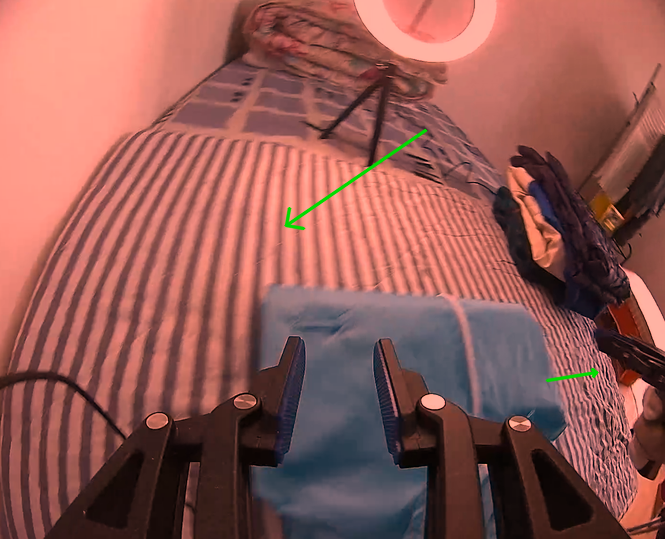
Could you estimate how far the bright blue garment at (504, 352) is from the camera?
9.9 in
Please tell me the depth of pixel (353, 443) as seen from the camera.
6.8 in
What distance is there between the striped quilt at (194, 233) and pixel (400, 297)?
8.4 in
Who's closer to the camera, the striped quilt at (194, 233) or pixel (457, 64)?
The striped quilt at (194, 233)
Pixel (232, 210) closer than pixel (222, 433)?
No
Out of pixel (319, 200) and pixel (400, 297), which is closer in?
Pixel (400, 297)
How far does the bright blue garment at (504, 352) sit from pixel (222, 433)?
11.0 in
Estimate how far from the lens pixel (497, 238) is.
19.8 in
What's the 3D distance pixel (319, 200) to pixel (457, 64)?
58.0 in
